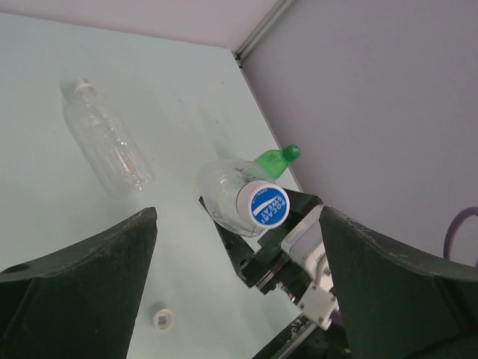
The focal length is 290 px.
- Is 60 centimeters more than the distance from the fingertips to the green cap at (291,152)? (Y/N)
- Y.
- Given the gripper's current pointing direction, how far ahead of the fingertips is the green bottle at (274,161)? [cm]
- 31.3 centimeters.
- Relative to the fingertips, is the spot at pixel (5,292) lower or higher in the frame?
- Lower.
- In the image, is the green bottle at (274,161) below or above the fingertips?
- Above.
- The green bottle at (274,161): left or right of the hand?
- Right.
